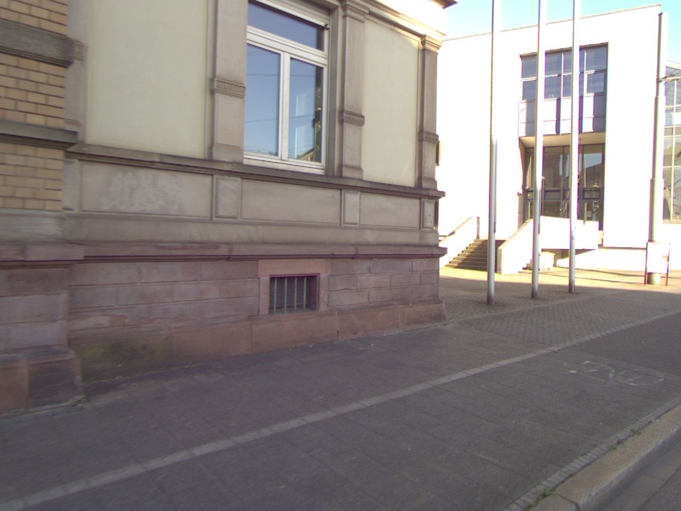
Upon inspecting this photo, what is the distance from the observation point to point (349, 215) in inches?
253

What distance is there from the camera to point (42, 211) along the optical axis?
3.67 meters

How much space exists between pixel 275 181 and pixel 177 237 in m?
1.36

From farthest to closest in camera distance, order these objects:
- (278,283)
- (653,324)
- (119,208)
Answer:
(653,324)
(278,283)
(119,208)

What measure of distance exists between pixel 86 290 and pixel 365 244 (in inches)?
133

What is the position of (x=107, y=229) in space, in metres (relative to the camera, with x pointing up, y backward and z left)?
(0.23, -4.46, 2.15)

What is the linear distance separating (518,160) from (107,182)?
2268cm

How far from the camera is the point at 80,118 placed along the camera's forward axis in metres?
4.28

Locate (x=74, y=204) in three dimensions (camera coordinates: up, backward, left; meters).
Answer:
(0.44, -4.30, 2.37)

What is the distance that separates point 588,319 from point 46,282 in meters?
7.89

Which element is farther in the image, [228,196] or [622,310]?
[622,310]

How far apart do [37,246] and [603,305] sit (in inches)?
387

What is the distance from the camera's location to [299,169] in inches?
229

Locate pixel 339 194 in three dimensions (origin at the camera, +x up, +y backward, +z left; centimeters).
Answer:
(77, -635, 1)

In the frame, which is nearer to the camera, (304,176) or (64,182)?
(64,182)

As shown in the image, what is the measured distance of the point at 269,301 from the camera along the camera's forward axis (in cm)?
565

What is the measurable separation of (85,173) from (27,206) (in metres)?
0.81

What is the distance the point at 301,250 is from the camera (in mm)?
5811

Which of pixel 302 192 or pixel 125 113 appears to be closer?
pixel 125 113

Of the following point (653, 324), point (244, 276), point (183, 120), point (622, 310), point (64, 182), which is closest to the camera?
point (64, 182)

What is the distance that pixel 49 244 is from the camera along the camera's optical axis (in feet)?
11.9

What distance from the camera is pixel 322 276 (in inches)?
241

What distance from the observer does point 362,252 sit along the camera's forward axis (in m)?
6.46
